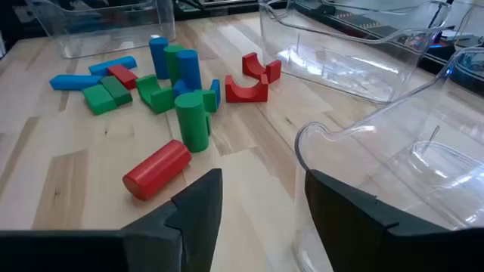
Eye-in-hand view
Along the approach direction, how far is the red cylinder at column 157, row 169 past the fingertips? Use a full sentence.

The fingertips would draw even with the red cylinder at column 157, row 169 after a forward move of 10.7 cm.

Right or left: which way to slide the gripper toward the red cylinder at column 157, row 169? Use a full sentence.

Relative to my fingers, the red cylinder at column 157, row 169 is on my left.

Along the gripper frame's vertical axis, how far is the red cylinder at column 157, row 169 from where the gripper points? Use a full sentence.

The up/down offset of the red cylinder at column 157, row 169 from the tool axis, in the gripper's frame, is 5.3 cm down.

